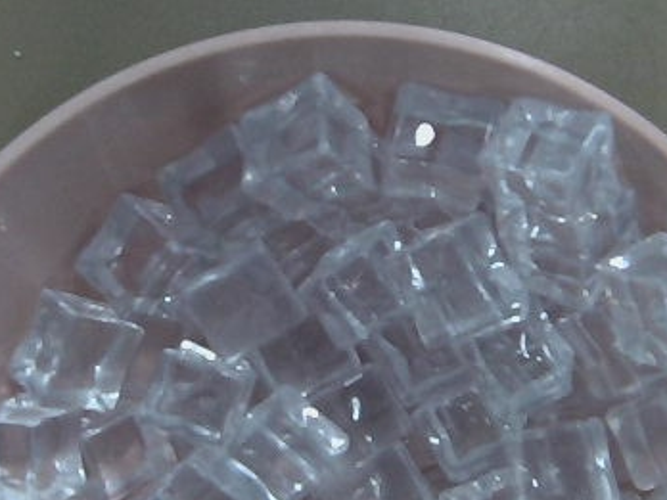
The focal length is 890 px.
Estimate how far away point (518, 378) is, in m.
0.211
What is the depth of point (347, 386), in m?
0.219
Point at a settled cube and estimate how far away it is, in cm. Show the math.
Location: (75, 355)
Edges: (55, 404), (94, 302)
Apparent span = sqrt((94 - 55)^2 + (404 - 302)^2) = 109 px
Physical span: about 2.6 cm
Depth = focal length * physical span / apparent span = 890 * 2.6 / 109 = 21.2 cm
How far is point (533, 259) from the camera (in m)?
0.202
